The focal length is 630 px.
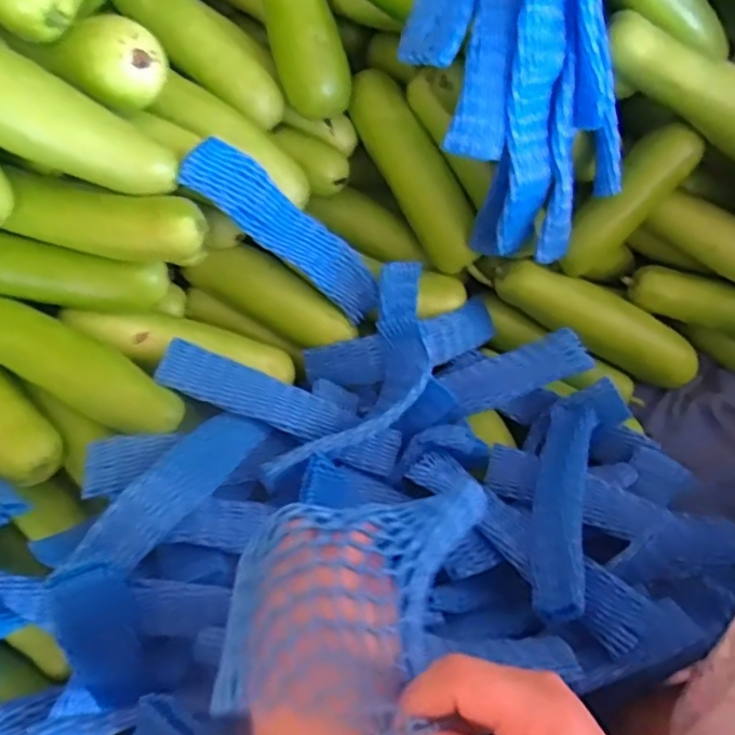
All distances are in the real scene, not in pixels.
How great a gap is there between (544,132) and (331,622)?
1.514ft

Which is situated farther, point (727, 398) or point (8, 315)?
point (727, 398)

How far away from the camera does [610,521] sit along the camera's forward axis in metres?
0.591

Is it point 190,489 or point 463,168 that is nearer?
point 190,489

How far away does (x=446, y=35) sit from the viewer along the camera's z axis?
0.518m

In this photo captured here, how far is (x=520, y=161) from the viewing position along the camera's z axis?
55.7cm

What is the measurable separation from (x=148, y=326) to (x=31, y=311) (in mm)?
98

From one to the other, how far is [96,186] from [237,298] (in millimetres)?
194

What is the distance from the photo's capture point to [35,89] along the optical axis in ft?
1.559

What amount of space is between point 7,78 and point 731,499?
0.779 meters

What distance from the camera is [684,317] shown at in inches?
27.80

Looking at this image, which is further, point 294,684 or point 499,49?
point 499,49

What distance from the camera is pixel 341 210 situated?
0.736 meters

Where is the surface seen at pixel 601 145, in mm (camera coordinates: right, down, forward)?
(216, -205, 579)

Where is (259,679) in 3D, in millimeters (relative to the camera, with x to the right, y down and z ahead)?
(-52, 151, 303)

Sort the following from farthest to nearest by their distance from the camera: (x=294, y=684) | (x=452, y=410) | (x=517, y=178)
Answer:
(x=452, y=410) → (x=517, y=178) → (x=294, y=684)

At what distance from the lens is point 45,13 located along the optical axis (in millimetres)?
476

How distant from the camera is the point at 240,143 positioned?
0.621 metres

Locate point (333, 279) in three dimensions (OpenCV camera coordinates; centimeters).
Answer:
(-3.4, -8.8, 62.7)

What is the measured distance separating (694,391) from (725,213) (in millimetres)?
199

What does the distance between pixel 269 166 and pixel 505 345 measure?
0.323 m

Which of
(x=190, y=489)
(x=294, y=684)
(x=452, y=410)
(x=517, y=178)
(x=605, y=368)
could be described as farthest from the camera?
(x=605, y=368)

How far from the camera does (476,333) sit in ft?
2.236
